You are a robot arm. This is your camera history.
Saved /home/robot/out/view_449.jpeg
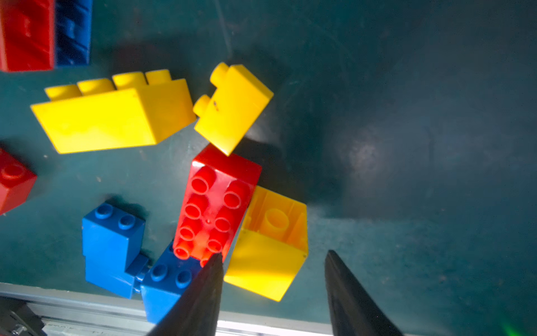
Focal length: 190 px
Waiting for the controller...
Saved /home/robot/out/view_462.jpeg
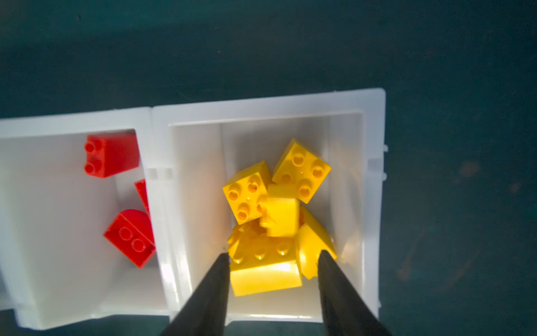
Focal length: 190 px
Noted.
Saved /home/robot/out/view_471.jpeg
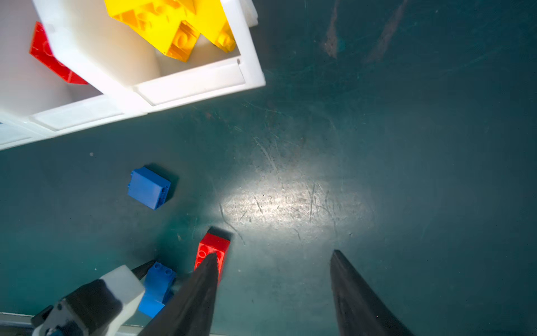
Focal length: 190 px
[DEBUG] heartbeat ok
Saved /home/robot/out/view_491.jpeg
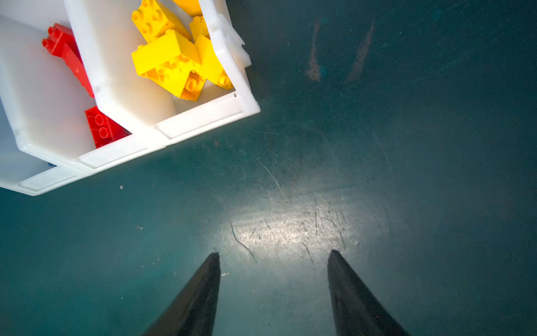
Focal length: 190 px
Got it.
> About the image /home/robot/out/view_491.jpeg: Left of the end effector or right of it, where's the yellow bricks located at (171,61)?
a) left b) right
a)
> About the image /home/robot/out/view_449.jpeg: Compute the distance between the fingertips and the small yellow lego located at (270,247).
1.1 cm.
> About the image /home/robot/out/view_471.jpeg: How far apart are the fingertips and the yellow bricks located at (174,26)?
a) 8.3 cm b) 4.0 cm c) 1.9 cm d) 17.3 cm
d)
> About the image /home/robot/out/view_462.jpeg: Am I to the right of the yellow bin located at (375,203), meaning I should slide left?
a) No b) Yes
a)
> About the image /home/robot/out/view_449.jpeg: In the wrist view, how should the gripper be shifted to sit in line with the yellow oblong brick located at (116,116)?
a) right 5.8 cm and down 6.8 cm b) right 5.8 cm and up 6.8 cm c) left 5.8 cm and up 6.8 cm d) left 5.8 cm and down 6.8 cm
c)
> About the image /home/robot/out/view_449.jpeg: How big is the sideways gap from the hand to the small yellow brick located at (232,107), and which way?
Left 1.4 cm.
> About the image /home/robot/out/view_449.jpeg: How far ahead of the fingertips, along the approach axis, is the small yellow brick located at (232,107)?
2.1 cm.
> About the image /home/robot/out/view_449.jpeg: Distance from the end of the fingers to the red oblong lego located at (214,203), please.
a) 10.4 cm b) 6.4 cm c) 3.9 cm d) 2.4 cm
c)
